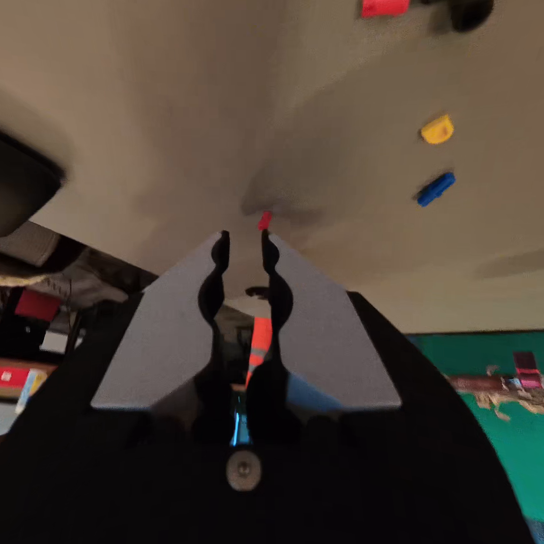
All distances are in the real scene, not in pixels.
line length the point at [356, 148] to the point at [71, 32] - 98 mm.
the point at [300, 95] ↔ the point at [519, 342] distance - 394 mm.
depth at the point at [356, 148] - 114 mm.
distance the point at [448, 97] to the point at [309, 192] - 60 mm.
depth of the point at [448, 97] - 94 mm.
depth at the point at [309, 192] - 139 mm.
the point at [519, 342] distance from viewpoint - 357 mm.
